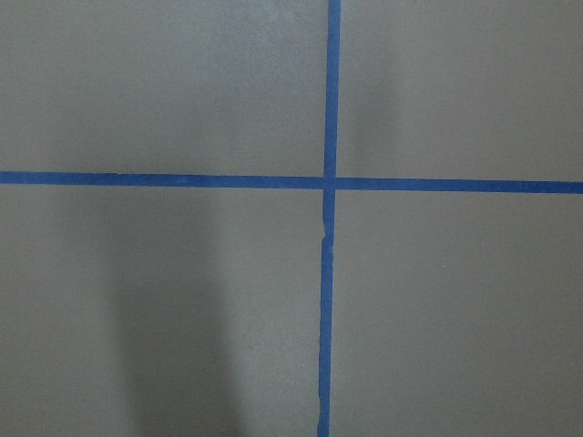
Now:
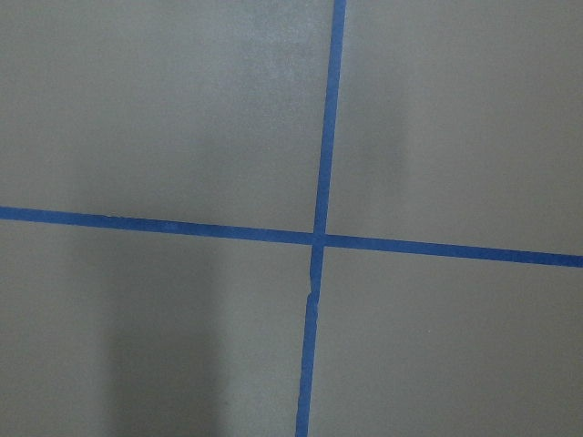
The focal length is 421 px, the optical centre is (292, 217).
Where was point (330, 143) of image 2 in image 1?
[334, 84]
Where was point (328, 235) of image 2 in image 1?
[338, 178]
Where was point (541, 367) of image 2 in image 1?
[552, 293]
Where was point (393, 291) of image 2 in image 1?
[405, 229]
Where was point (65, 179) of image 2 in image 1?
[70, 139]
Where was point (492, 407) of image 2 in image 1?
[506, 334]
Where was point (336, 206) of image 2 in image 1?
[345, 148]
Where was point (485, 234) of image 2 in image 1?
[494, 167]
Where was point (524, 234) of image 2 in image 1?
[532, 164]
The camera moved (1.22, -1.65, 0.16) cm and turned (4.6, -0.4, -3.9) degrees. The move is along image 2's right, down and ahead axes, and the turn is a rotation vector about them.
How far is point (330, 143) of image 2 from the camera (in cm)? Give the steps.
In image 1: (334, 84)
Lens distortion: small
Without the rotation = (334, 84) rotated by (-4.6, 0.4, 3.9) degrees = (344, 123)
Shift in y = 123 - 143 = -20 px
Pixels from centre = 123 - 217 = -94 px
Depth = (focal length * move down - pixels from centre * move ahead) / shift = (421 * (-1.65) - (-94) * 0.16) / (-20) = (-694.65 - (-15.04)) / (-20) = -679.61 / (-20) = 34.0 cm
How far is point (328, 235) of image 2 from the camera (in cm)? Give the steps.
In image 1: (338, 178)
Lens distortion: small
Without the rotation = (338, 178) rotated by (-4.6, 0.4, 3.9) degrees = (342, 215)
Shift in y = 215 - 235 = -20 px
Pixels from centre = 215 - 217 = -2 px
Depth = (focal length * move down - pixels from centre * move ahead) / shift = (421 * (-1.65) - (-2) * 0.16) / (-20) = (-694.65 - (-0.32)) / (-20) = -694.33 / (-20) = 34.7 cm
